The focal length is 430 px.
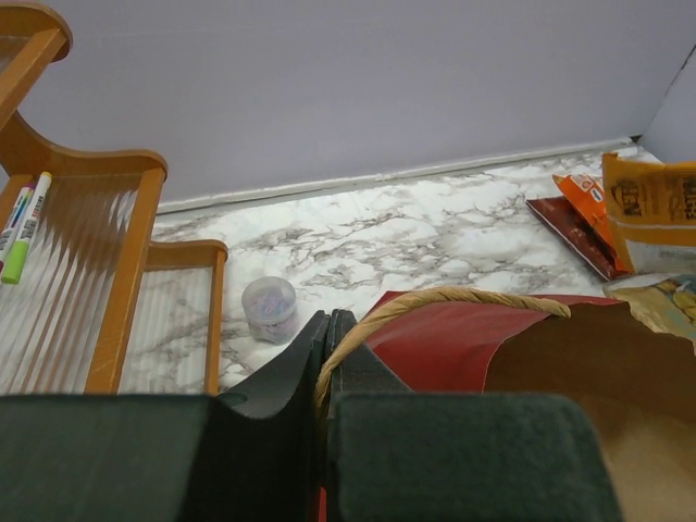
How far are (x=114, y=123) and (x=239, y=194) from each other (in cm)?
19.0

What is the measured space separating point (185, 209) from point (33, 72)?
0.34m

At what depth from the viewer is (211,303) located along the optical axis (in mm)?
497

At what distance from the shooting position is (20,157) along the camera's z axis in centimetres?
40.4

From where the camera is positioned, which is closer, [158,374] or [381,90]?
[158,374]

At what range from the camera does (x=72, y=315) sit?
0.34m

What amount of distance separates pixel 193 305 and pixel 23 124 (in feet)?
0.80

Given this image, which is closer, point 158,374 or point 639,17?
point 158,374

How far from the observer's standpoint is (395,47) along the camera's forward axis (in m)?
0.57

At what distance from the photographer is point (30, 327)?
1.099ft

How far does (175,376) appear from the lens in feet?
1.49

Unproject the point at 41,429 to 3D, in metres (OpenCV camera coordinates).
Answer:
(-0.023, 0.012, 0.032)

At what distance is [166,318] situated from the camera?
502mm

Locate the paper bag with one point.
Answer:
(457,343)

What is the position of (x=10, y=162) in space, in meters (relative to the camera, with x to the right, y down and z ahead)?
(-0.329, -0.100, 0.405)

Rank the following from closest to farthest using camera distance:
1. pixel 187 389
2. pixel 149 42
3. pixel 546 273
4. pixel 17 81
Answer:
1. pixel 17 81
2. pixel 187 389
3. pixel 149 42
4. pixel 546 273

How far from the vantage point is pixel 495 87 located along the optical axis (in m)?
0.67

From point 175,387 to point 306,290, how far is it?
0.611 feet
